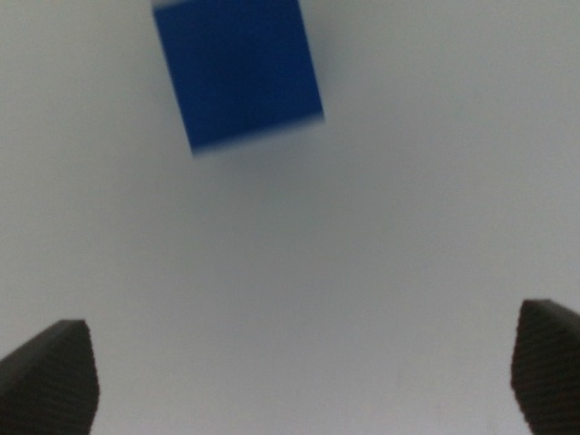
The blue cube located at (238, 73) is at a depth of 18.9 cm.
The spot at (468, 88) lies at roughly 24.9 cm from the camera.
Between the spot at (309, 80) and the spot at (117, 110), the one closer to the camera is the spot at (309, 80).
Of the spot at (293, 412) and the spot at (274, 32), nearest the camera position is the spot at (274, 32).
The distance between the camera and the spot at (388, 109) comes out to 24.8 cm.
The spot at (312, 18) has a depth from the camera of 23.9 cm.
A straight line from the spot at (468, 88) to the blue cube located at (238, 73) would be 11.5 cm long.
